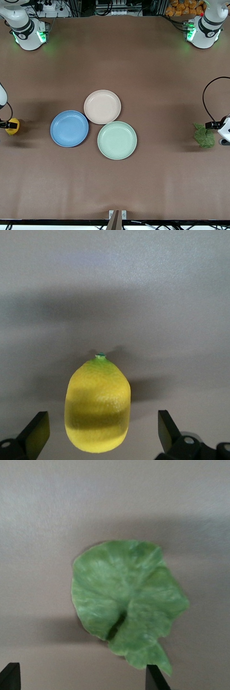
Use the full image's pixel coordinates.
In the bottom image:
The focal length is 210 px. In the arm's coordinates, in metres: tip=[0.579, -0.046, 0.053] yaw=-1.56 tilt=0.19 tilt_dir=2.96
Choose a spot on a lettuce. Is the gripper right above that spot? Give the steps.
Lettuce: at (125, 600)
Going straight down, the gripper lands at: (89, 637)
Gap right in the image ≈ 0.036 m
Gap up in the image ≈ 0.044 m
Image right, in the arm's axes = (cos(yaw), sin(yaw)) = (cos(-1.56), sin(-1.56)) = (0.011, -1.000)
Image up, in the arm's axes = (-sin(yaw), cos(yaw)) = (1.000, 0.011)
Move = gap right × image right + gap up × image up = 0.036 × (0.011, -1.000) + 0.044 × (1.000, 0.011) = (0.044, -0.036) m
Goal = tip + move = (0.579, -0.046) + (0.044, -0.036) = (0.623, -0.082) m
Length of the move = √(0.044² + (-0.036)²) = 0.057 m
Lined up (within 0.02 m)? 0.057 ≥ 0.02, so no
